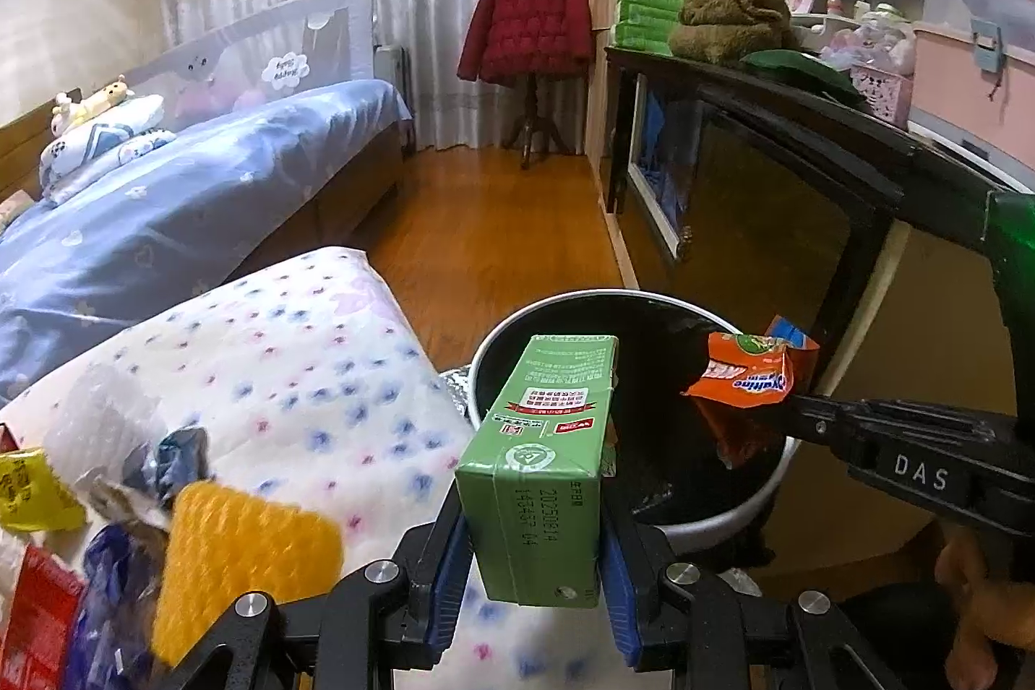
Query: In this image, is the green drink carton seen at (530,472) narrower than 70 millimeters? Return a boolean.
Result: True
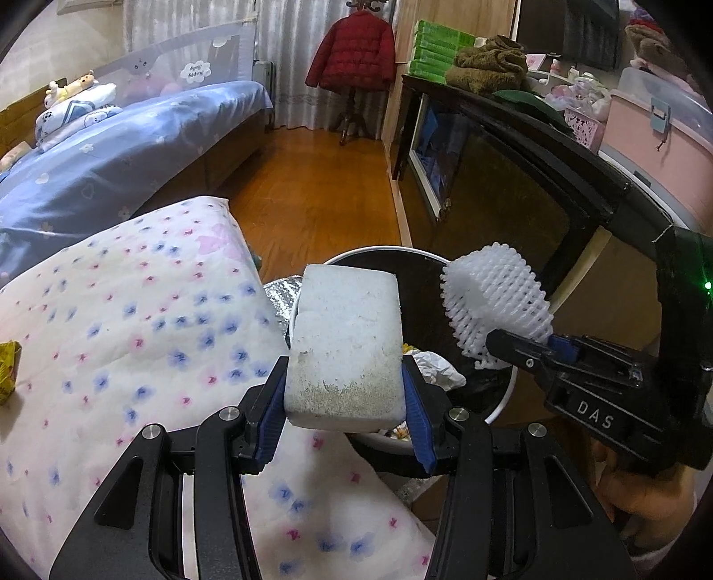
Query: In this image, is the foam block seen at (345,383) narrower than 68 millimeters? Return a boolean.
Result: True
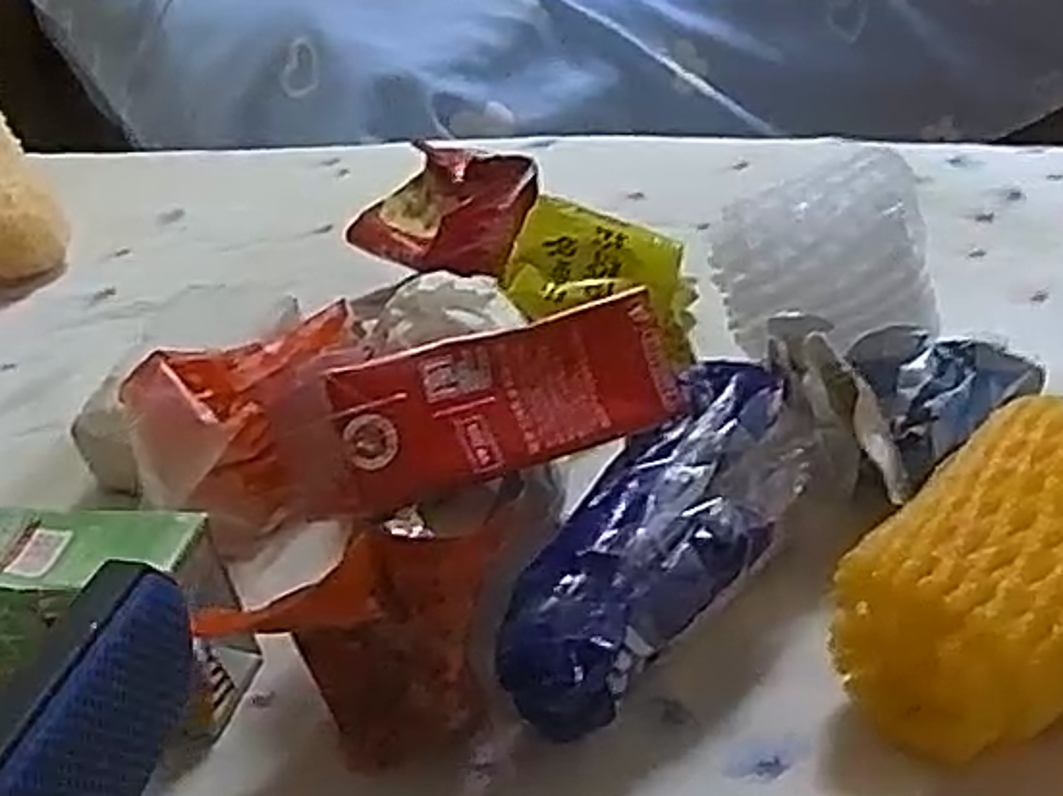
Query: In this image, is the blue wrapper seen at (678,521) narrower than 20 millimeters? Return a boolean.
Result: False
